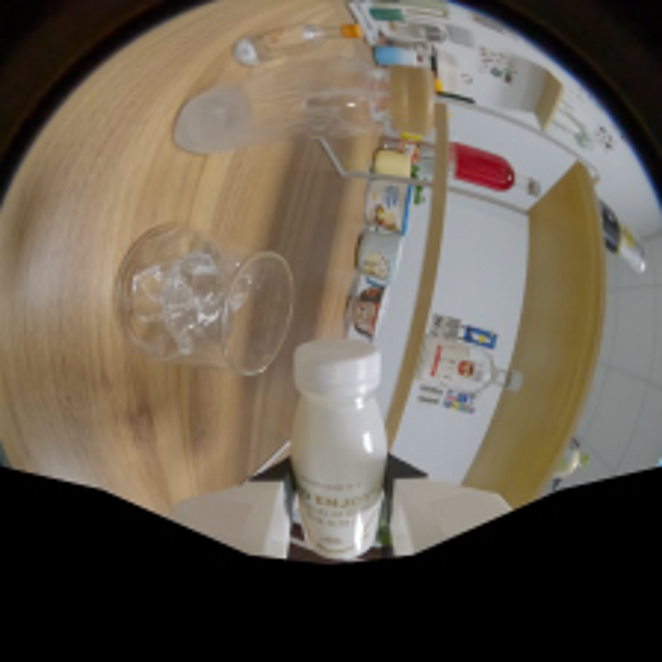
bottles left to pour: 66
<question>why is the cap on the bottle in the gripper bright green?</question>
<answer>it isn't green, the cap is white.</answer>
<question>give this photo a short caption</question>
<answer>gripper with a white bottle beside a glass</answer>
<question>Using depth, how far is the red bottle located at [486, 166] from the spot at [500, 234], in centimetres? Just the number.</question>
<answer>205.0</answer>
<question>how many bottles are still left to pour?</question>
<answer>66 bottles</answer>
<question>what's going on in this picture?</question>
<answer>a gripper is holding a small white bottle near a wooden surface with a clear glass on it, and there are shelves with bottles and small items beyond.</answer>
